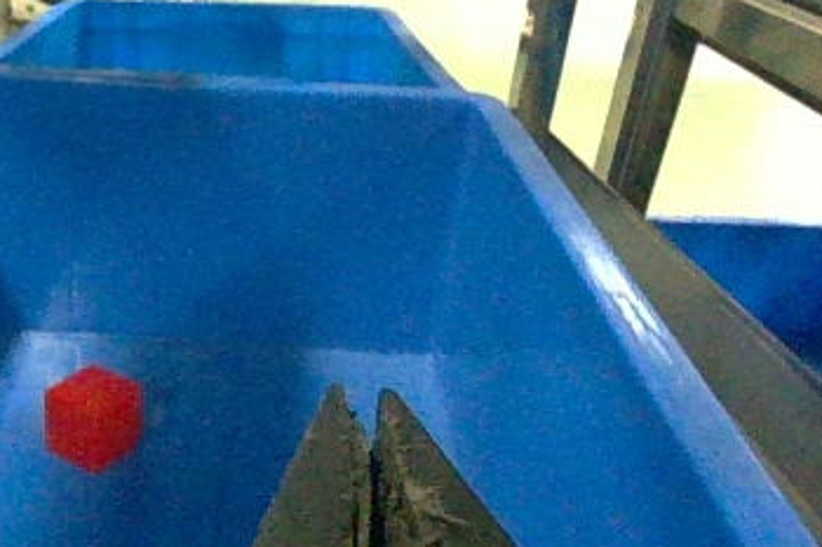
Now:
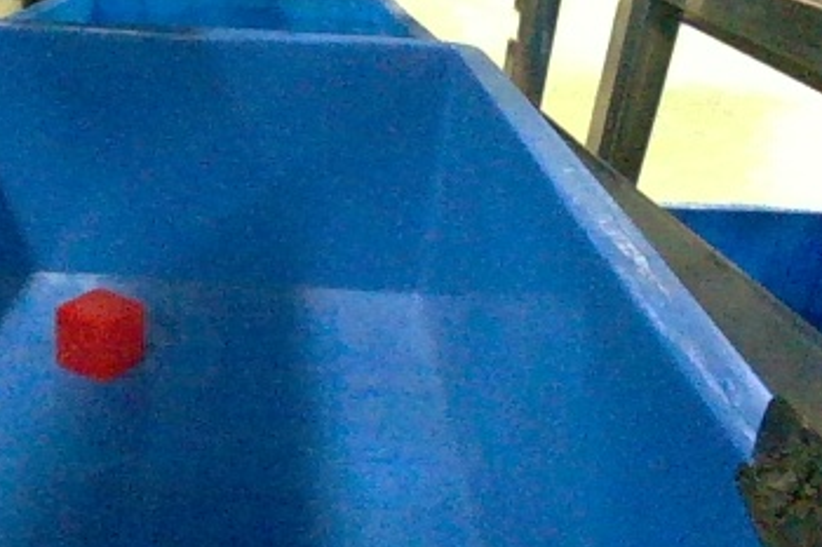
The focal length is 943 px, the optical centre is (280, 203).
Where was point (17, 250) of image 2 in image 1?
[2, 310]
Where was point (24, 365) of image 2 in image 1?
[11, 445]
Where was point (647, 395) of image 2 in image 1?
out of view
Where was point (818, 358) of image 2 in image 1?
out of view
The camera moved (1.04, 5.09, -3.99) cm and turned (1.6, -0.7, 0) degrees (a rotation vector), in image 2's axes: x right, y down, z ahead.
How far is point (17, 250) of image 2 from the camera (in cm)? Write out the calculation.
In image 1: (2, 310)
Lens distortion: small
Corrected for the turn = (2, 310) rotated by (-1.6, 0.7, 0) degrees = (14, 336)
Parallax in y = 336 - 250 = 86 px
Pixels from centre = 336 - 203 = 133 px
Depth = (focal length * move down - pixels from centre * move ahead) / parallax = (943 * 5.09 - 133 * (-3.99)) / 86 = (4799.87 - (-530.67)) / 86 = 5330.54 / 86 = 62.0 cm
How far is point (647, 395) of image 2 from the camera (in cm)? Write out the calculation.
In image 1: out of view, so can't triangulate
Estimated depth ≈ 24.6 cm
